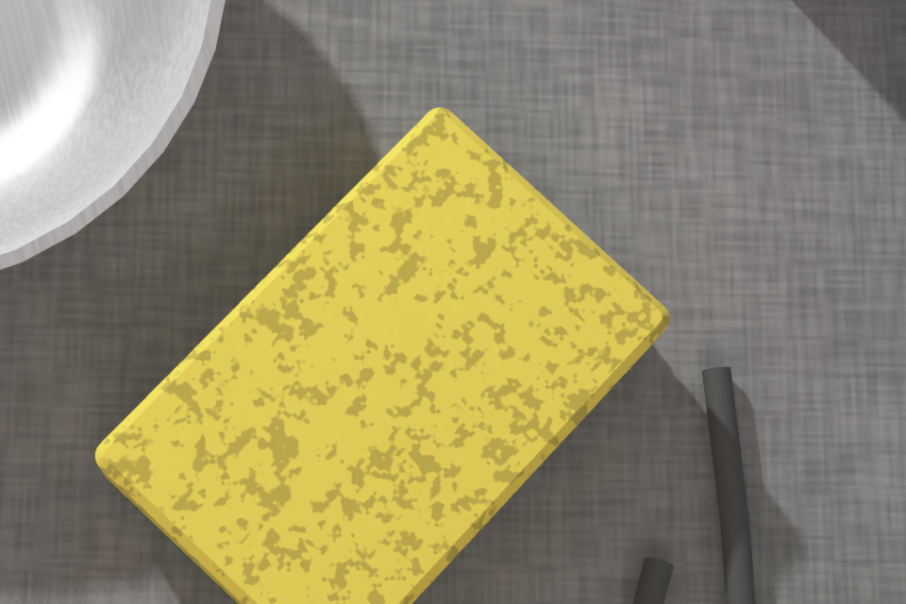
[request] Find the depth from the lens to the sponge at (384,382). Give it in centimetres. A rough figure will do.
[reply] 44cm
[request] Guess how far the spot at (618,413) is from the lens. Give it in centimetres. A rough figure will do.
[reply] 47cm
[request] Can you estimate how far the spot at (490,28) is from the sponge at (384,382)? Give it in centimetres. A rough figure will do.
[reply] 10cm
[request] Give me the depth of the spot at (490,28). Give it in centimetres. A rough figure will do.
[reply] 49cm
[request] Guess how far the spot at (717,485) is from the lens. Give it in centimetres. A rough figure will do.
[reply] 46cm
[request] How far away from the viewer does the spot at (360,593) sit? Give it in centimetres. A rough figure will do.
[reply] 43cm
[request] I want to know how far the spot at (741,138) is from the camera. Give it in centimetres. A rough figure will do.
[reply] 49cm
